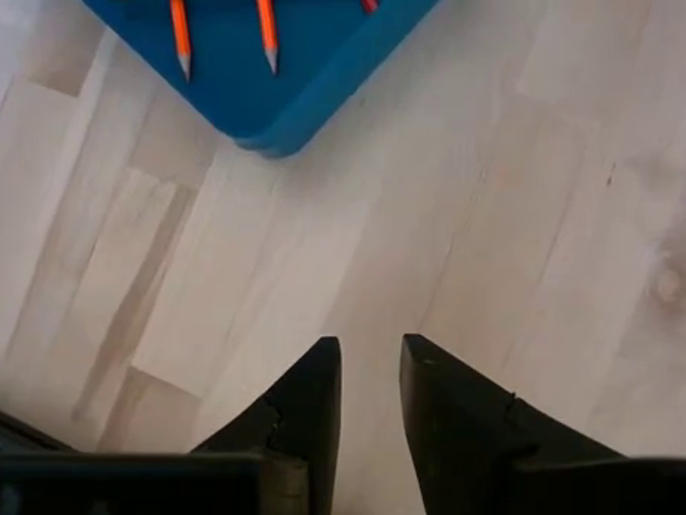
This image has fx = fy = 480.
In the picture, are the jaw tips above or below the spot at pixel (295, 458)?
above
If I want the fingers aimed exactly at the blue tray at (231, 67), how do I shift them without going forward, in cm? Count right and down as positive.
-6, -7
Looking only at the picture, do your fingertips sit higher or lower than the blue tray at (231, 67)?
lower
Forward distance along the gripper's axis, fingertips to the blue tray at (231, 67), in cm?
20
